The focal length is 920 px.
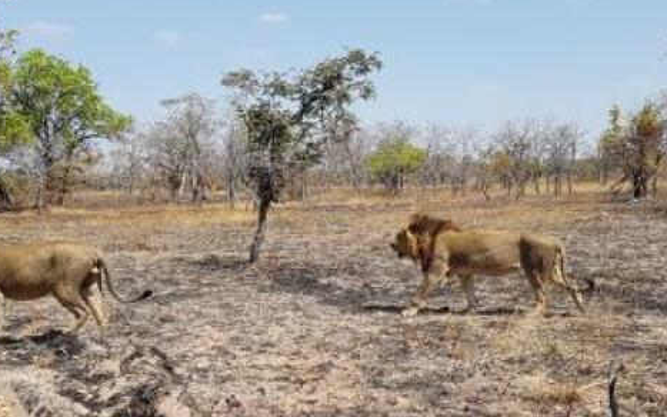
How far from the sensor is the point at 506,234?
1382cm

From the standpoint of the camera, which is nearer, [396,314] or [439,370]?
[439,370]

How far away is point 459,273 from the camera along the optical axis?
13822 mm

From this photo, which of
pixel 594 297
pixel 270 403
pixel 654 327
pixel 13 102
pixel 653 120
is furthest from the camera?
pixel 13 102

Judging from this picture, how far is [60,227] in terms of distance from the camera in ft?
137

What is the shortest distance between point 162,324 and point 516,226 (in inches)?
876

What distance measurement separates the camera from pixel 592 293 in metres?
15.0

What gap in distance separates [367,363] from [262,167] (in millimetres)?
11202

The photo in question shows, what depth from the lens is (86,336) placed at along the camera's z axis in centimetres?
1108

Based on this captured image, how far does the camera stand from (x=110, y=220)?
47.2m

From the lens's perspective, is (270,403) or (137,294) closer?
(270,403)

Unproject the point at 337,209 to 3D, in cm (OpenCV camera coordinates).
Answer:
(26, 5, 5651)

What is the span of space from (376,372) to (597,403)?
232 centimetres

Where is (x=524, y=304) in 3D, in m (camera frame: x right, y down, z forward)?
(2.96, 1.50, 14.39)

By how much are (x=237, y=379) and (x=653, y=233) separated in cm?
2031

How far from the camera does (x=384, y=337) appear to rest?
11434 mm

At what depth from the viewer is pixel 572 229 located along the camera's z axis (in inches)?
1174

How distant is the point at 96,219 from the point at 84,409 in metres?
43.3

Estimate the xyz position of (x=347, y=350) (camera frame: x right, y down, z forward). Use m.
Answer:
(0.16, 1.63, 10.59)

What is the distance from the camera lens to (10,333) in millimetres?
11936

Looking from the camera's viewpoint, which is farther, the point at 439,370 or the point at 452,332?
the point at 452,332

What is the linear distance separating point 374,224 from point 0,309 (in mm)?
26991

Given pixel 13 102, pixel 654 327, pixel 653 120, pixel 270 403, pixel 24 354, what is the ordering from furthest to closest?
pixel 13 102
pixel 653 120
pixel 654 327
pixel 24 354
pixel 270 403
